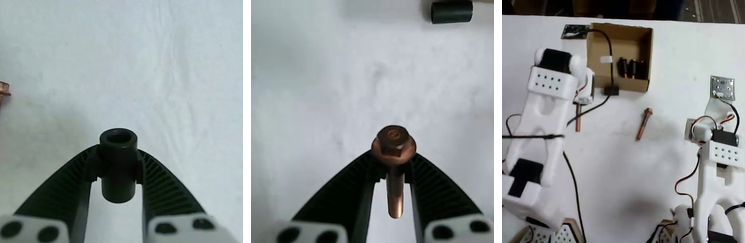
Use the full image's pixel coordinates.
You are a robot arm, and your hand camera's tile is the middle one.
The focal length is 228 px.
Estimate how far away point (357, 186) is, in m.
0.10
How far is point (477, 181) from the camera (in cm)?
26.3
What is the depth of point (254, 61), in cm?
22.5
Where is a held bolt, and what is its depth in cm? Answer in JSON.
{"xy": [393, 152], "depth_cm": 11.2}
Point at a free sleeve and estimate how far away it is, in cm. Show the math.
Pixel: (452, 11)
Edges: (430, 12), (472, 10)
Size in the image = √((472 − 430)² + (12 − 10)²) = 42 px
Real size ≈ 3.9 cm
Distance from the camera = focal length × real size ÷ size in the image = 228 × 3.9 ÷ 42 = 21.2 cm
